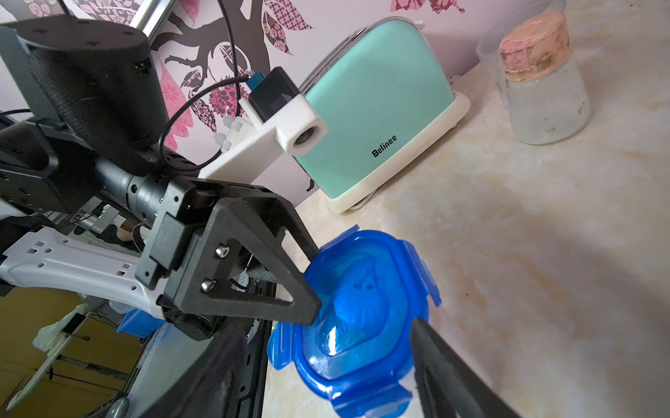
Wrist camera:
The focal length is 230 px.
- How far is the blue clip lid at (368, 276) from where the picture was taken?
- Roughly 137 millimeters.
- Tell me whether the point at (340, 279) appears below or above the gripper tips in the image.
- Above.
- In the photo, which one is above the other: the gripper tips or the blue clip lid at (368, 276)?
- The blue clip lid at (368, 276).
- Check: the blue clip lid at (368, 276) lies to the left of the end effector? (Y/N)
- N.
